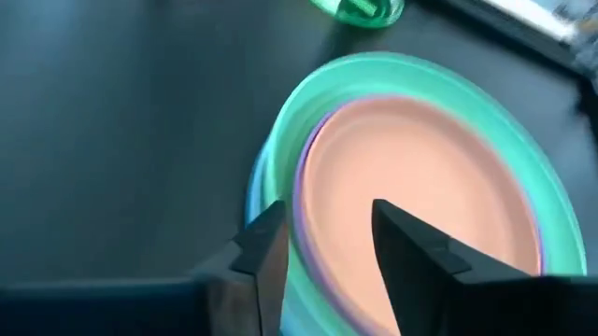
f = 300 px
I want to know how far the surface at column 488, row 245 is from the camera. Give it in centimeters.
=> Estimated at 22.5 cm.
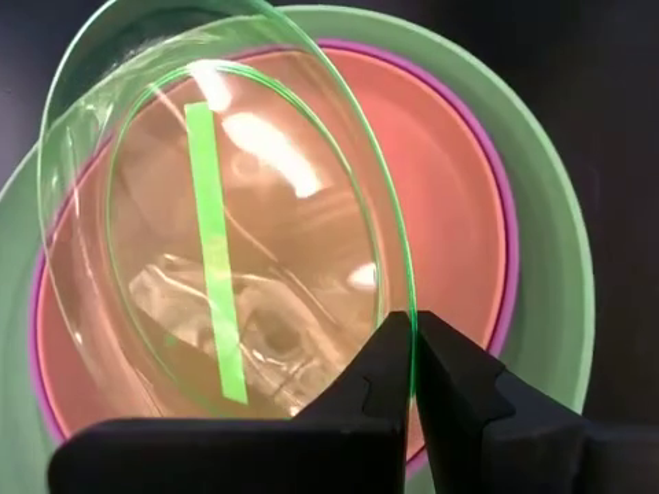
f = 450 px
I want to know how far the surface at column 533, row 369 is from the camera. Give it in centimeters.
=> Estimated at 13.6 cm.
